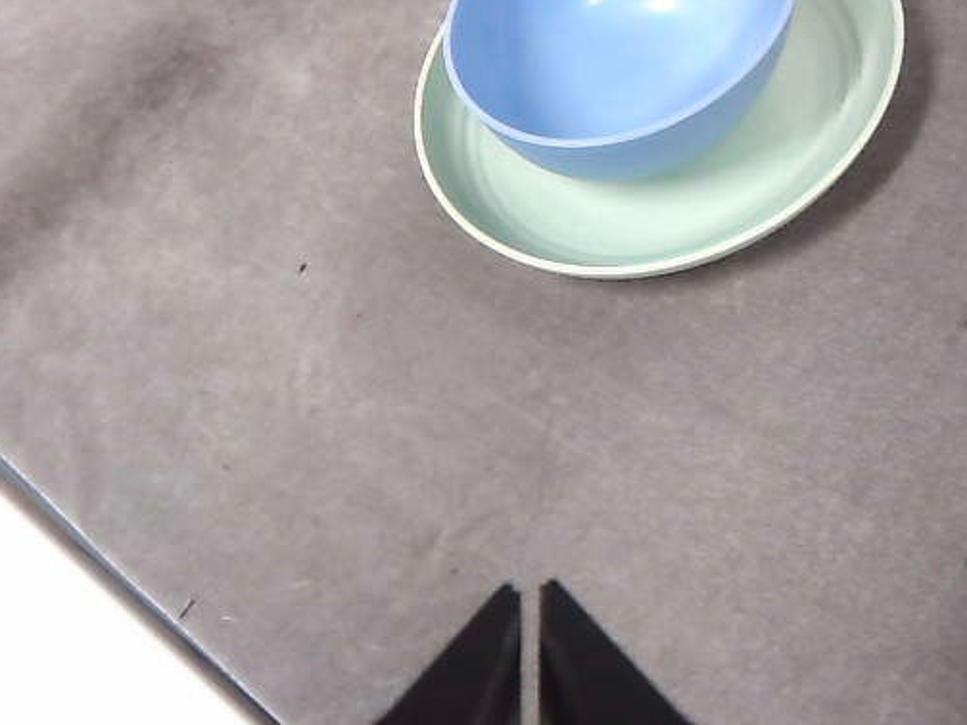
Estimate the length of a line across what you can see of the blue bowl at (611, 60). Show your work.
Physical span: about 12.3 cm
Edges: (446, 62), (774, 62)
Span in pixels = 774 - 446 = 328 px
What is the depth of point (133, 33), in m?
0.506
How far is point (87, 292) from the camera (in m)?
0.436
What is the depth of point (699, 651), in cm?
28.6
